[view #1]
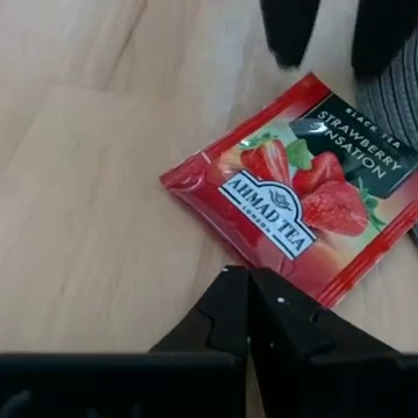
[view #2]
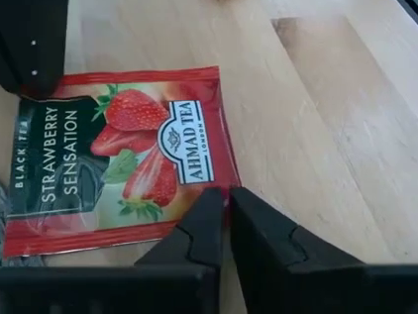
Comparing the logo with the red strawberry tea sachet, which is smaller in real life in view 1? The logo
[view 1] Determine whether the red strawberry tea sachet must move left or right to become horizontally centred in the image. Left
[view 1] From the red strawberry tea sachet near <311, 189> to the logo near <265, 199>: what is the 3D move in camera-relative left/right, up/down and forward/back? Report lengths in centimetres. 1.4cm left, 0.3cm down, 0.2cm back
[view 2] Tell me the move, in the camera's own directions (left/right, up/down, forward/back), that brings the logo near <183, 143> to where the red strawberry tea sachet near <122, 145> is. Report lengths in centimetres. 1.9cm left, 0.0cm down, 0.2cm back
